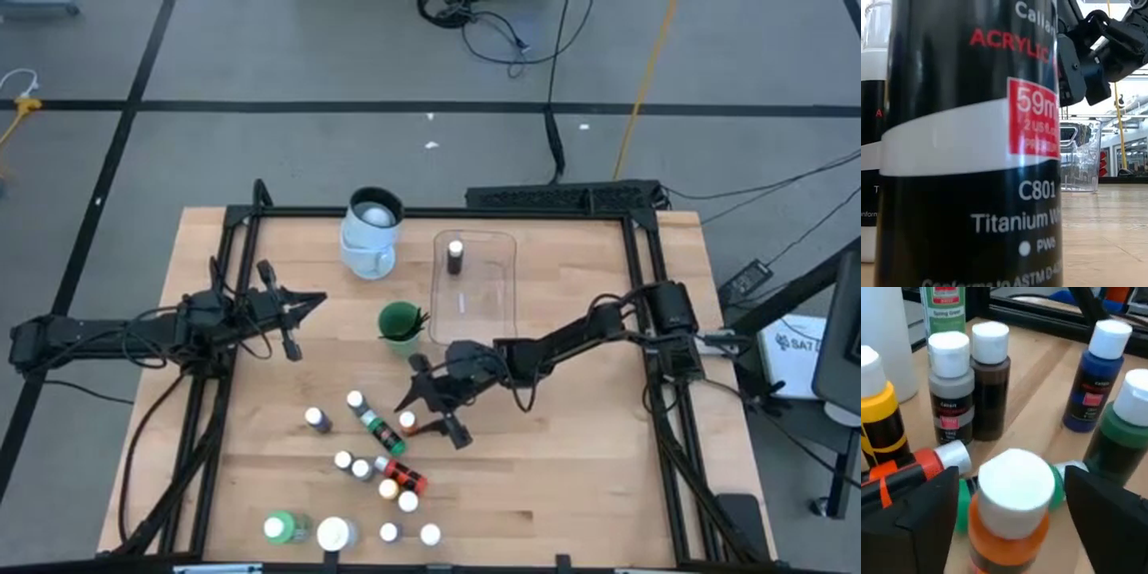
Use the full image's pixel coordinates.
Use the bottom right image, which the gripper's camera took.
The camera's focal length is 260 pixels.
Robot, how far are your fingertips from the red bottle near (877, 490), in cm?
~9.6 cm
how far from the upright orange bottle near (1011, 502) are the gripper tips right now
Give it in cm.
~2.8 cm
